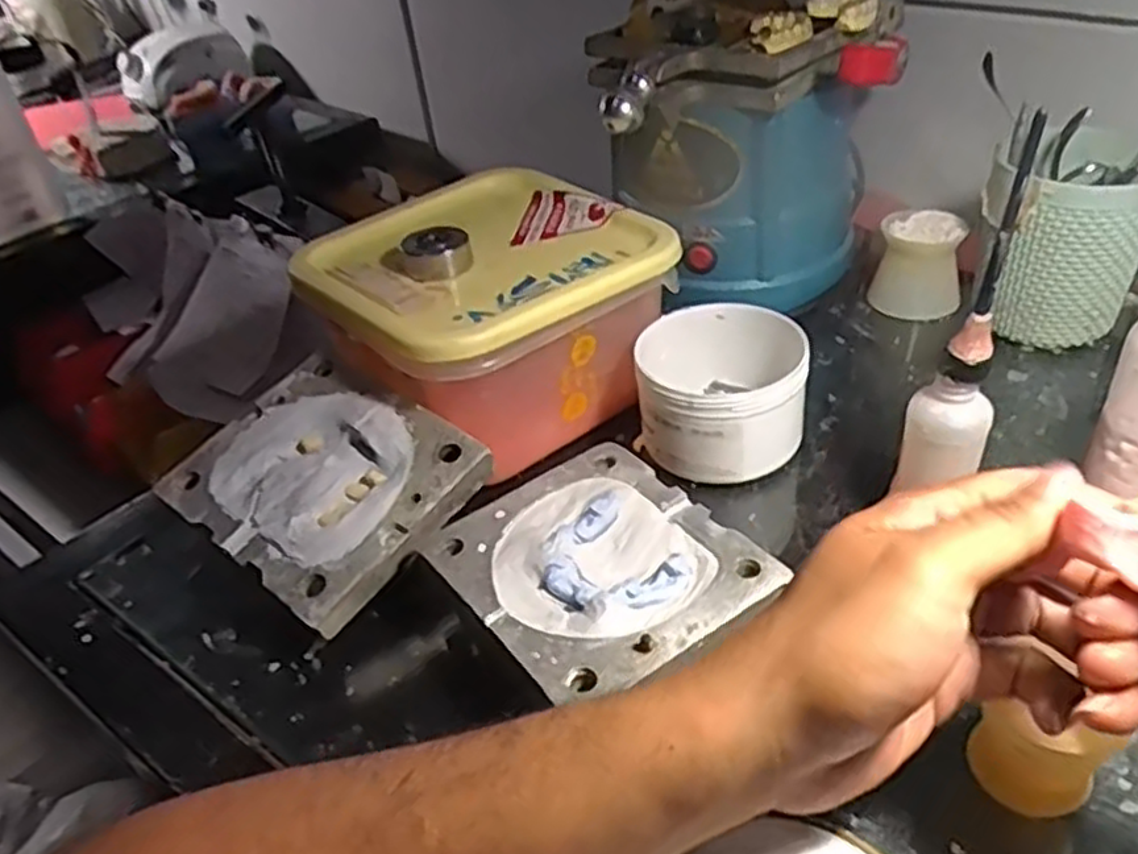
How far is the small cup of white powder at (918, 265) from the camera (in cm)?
59.4
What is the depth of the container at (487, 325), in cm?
50.0
